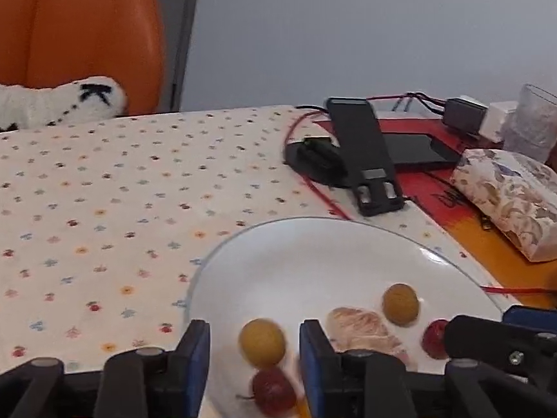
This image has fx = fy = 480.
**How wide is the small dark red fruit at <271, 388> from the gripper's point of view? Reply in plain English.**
To fit around the small dark red fruit at <271, 388>, the fingers should spread 20 millimeters.

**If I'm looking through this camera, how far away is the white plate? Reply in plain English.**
The estimated depth of the white plate from the camera is 312 millimeters.

